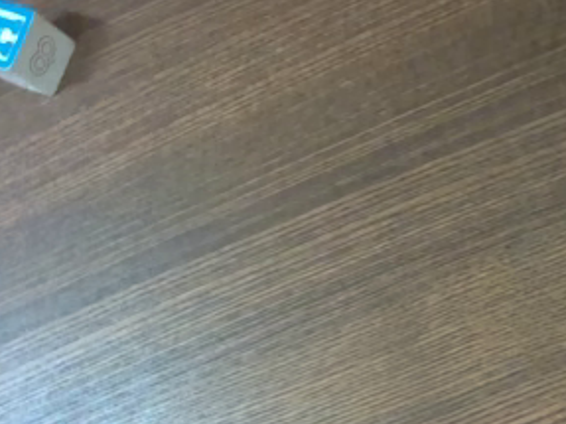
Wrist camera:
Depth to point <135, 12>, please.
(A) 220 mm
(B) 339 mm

(B) 339 mm

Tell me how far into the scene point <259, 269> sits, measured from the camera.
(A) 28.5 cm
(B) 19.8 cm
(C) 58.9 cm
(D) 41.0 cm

(A) 28.5 cm

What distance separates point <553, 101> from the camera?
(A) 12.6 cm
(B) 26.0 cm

(B) 26.0 cm

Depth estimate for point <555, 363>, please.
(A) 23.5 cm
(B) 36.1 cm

(A) 23.5 cm

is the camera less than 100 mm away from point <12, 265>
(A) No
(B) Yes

(A) No

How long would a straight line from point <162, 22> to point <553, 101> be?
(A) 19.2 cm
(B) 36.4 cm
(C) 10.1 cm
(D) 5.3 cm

(A) 19.2 cm

